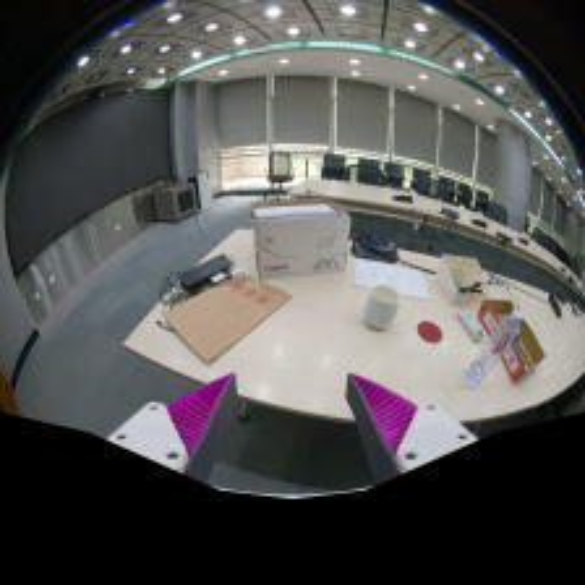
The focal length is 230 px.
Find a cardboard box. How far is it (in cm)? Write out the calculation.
Location: (301, 241)
Edges: (257, 241), (348, 233)
Apparent span = sqrt((348 - 257)^2 + (241 - 233)^2) = 91 px
True span: about 30.5 cm
Distance = focal length * true span / apparent span = 230 * 30.5 / 91 = 77.1 cm
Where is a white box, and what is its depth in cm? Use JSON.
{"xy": [453, 272], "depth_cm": 73.5}
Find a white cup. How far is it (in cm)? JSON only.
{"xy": [382, 304], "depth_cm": 55.3}
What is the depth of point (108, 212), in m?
2.336
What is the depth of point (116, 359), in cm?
125.0
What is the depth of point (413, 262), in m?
0.927
